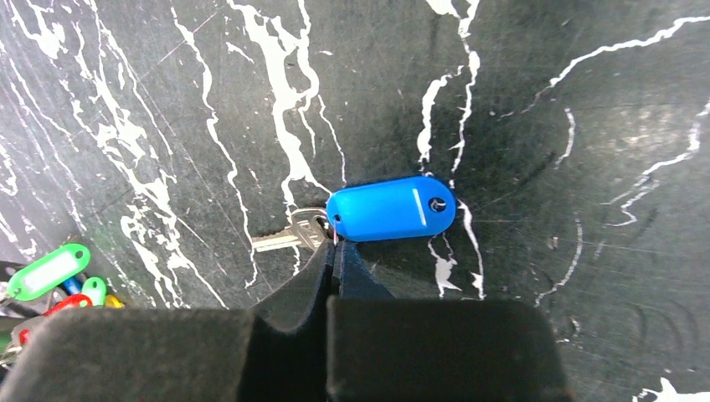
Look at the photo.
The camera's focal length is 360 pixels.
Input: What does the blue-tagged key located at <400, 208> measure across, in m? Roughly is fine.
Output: roughly 0.02 metres
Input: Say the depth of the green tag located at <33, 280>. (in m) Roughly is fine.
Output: roughly 0.23 metres
